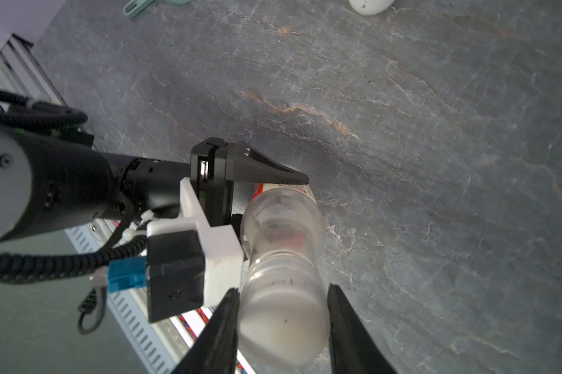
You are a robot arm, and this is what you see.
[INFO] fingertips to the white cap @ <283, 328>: 1.3 cm
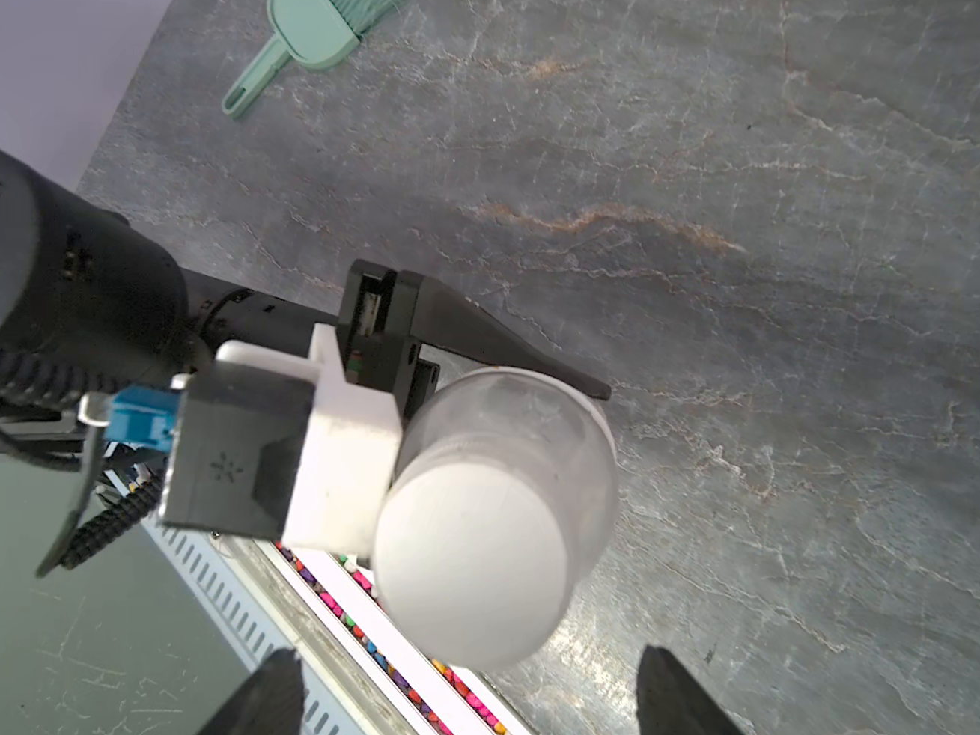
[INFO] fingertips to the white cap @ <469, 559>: 2.3 cm
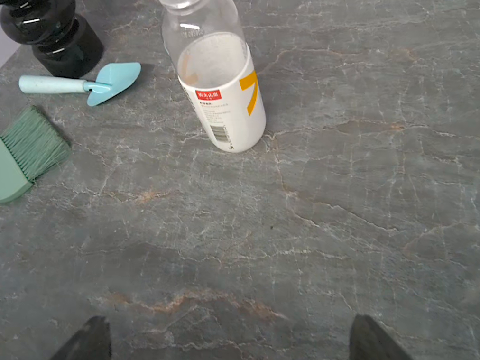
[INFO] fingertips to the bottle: 19.7 cm
